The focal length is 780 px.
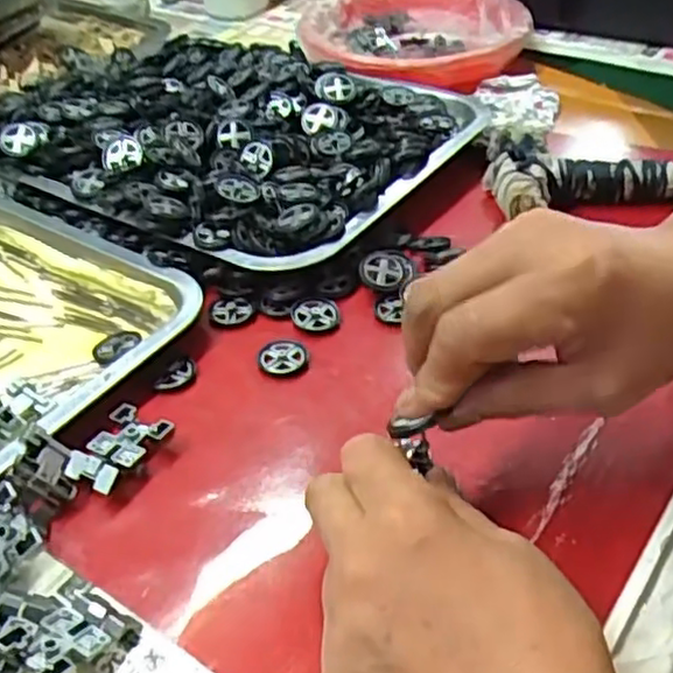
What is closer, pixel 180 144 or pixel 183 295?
pixel 183 295

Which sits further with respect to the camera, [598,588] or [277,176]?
[277,176]

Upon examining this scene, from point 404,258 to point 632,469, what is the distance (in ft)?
0.610

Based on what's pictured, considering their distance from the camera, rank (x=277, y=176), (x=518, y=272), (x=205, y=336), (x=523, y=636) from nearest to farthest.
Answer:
(x=523, y=636) < (x=518, y=272) < (x=205, y=336) < (x=277, y=176)

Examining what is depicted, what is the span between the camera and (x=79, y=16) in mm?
808

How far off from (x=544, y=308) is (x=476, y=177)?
0.298m

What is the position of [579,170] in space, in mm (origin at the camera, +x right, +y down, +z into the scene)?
(159, -108, 513)

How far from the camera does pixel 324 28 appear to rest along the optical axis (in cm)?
72.2

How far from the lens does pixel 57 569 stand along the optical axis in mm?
332

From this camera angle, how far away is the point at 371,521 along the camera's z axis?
0.264 m

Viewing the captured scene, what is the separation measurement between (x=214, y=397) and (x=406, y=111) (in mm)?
291

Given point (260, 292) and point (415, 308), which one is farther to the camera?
point (260, 292)

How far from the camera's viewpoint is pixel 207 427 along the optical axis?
1.280ft

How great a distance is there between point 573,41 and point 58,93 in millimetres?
443

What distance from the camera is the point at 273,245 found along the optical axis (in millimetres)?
466

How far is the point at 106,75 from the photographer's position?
66.9 cm

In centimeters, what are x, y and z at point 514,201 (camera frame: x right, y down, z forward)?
(11.2, -8.4, 49.0)

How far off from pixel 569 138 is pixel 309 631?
45.5 cm

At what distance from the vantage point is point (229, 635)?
0.302 metres

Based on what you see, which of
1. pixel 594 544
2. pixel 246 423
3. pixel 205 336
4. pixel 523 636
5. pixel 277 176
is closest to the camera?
pixel 523 636

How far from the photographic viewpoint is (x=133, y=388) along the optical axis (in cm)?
40.3

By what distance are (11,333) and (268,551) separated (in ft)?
0.730

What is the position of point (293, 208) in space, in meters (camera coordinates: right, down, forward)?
(-0.026, -0.077, 0.476)
